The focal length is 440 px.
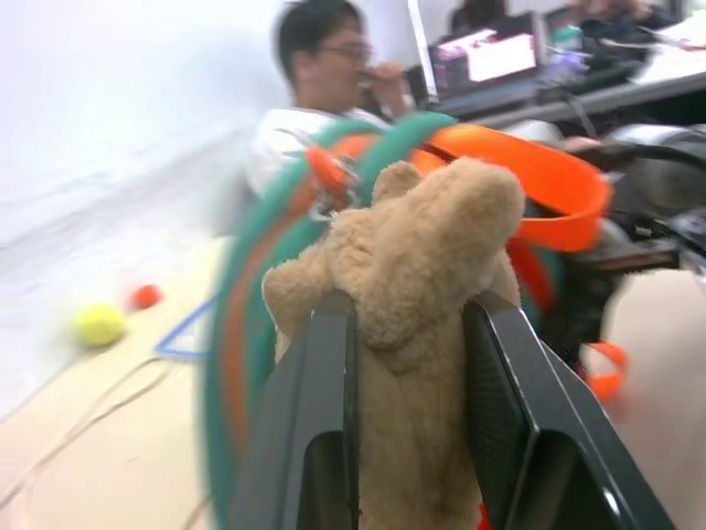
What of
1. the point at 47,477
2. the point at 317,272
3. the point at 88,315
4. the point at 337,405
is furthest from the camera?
the point at 88,315

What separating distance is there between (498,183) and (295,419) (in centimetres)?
5.0

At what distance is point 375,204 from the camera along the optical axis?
103 mm

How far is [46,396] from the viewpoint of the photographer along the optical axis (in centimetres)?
61.8

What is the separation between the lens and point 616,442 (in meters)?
0.06

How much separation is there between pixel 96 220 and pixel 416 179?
32.06 inches

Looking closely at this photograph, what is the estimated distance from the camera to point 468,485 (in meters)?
0.08

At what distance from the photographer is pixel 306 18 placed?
895mm

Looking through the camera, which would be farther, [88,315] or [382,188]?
[88,315]

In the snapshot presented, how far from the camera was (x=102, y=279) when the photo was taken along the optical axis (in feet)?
2.51

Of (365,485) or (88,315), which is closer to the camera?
(365,485)

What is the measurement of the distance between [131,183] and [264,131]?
32.3cm

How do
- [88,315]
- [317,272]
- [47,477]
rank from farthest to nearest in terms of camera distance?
[88,315]
[47,477]
[317,272]

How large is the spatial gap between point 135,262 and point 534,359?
2.881 feet

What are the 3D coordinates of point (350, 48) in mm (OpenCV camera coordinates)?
(-6, -469, 926)

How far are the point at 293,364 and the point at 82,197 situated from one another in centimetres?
83.3

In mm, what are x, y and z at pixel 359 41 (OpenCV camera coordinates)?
(13, -486, 932)

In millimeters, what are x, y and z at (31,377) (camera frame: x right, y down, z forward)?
(-490, 168, 653)

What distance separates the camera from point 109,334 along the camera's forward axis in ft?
2.34

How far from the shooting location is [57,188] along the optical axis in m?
0.72

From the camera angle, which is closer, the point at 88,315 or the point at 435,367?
the point at 435,367

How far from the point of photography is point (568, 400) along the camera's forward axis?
0.06 metres

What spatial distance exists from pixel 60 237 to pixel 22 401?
0.26 m
